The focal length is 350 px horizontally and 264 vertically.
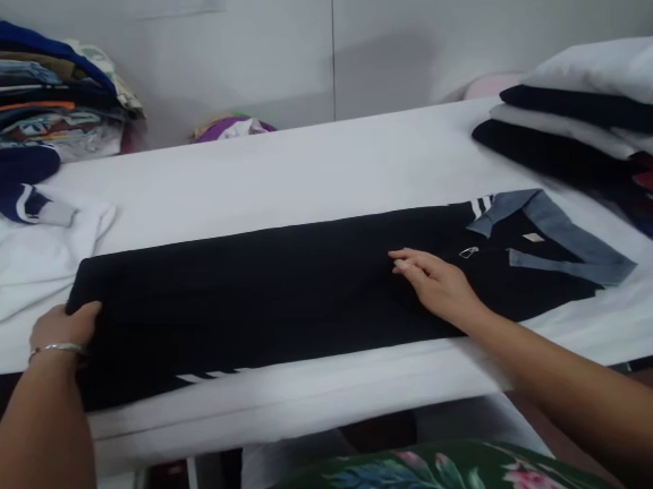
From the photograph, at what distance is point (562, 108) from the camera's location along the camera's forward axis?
2.061 feet

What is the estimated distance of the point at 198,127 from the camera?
1.317 m

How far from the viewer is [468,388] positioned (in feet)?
1.311

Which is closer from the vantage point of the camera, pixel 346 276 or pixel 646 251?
pixel 346 276

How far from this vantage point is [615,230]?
0.580 meters

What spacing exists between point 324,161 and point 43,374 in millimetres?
678

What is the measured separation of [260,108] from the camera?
1387 mm

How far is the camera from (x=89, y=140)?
3.157 feet

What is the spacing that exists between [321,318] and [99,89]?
1.070 meters

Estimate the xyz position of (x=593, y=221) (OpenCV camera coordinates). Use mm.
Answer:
(403, -46, 594)

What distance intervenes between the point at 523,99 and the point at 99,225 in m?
0.831

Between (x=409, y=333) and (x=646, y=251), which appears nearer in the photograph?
(x=409, y=333)

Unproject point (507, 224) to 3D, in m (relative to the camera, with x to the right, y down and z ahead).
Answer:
(0.279, -0.042, 0.594)

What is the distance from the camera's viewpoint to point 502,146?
29.94 inches

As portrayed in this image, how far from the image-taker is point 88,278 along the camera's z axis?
474 mm

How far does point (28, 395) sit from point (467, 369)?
45.3cm

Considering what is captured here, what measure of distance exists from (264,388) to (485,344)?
24.9 cm

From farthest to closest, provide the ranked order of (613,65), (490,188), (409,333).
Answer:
(490,188), (613,65), (409,333)

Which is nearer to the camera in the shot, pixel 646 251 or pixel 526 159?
pixel 646 251

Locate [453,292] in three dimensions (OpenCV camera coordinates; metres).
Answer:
(0.138, 0.071, 0.410)

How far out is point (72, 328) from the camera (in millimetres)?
391

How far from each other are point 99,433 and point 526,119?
35.13 inches

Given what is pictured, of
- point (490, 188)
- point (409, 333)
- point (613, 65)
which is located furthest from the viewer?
point (490, 188)
